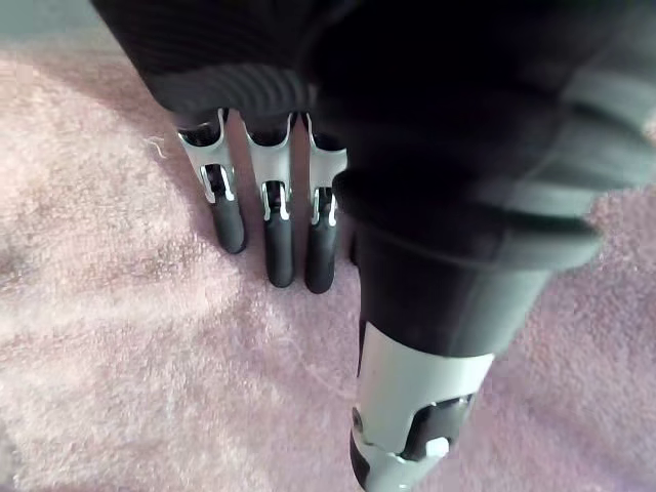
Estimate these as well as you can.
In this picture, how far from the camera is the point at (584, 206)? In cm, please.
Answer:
5.3 centimetres
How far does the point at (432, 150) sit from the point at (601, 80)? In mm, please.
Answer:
24 millimetres
